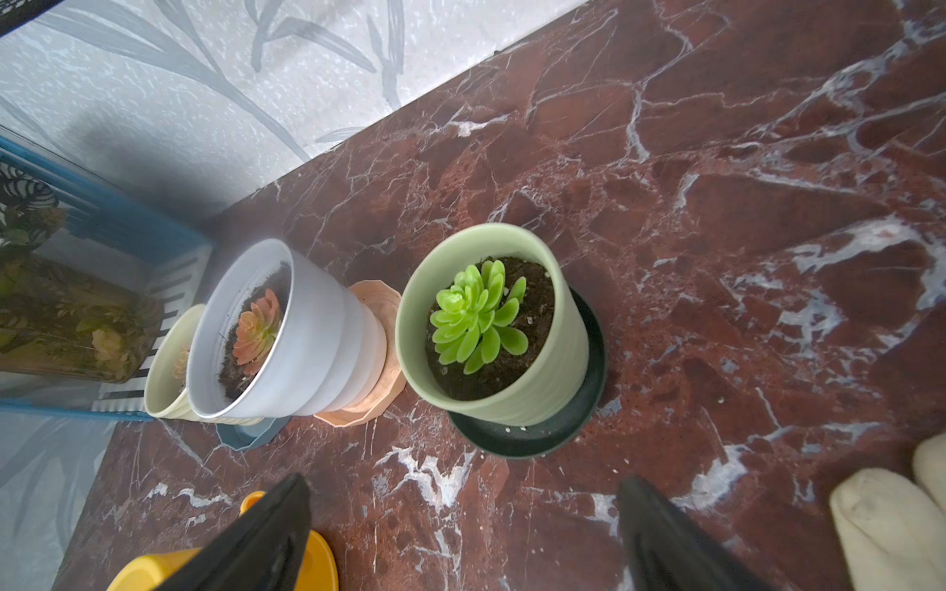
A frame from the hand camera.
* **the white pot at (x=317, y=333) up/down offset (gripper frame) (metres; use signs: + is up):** -0.038
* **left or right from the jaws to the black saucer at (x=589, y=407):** right
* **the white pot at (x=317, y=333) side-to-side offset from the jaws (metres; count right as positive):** -0.103
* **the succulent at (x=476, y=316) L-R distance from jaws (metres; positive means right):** 0.007
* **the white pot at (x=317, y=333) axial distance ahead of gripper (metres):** 0.136
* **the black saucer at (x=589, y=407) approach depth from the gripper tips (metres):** 0.099
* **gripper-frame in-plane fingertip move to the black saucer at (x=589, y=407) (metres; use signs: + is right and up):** [0.080, -0.066]
